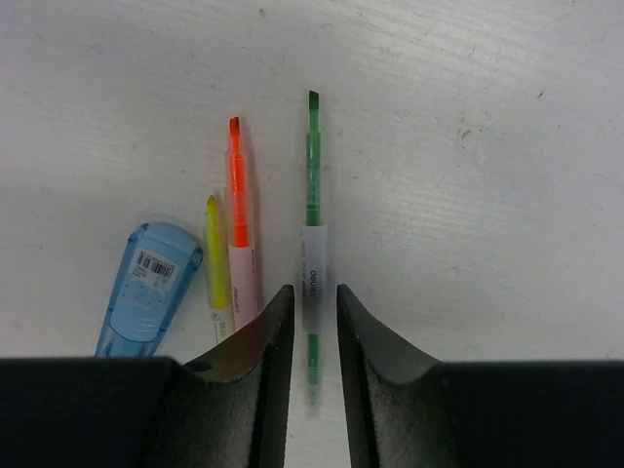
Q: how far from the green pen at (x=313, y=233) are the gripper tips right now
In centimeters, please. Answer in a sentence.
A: The Euclidean distance from the gripper fingertips to the green pen at (x=313, y=233) is 2.1 cm.
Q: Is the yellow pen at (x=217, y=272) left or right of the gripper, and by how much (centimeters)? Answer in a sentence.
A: The lateral shift required before the jaws line up with the yellow pen at (x=217, y=272) is 3.8 cm to the left.
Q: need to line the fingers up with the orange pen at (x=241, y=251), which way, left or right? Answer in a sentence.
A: From the hand's current position, the orange pen at (x=241, y=251) is to the left.
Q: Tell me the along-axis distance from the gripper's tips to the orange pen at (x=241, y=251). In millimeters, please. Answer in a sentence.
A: Measured along the approach axis, the fingertips are short of the orange pen at (x=241, y=251) by 6 mm.
